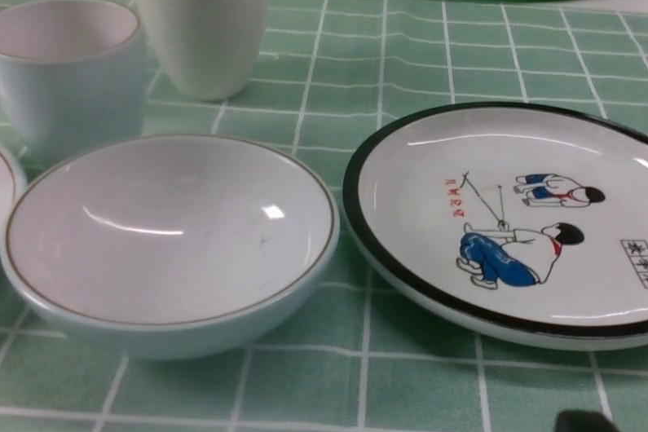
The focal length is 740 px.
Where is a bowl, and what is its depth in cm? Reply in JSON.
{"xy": [168, 248], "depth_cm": 34.5}
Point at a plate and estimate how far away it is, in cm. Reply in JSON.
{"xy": [541, 223], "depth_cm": 38.1}
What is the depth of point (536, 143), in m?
0.432
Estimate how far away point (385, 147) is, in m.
0.398
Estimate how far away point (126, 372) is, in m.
0.296
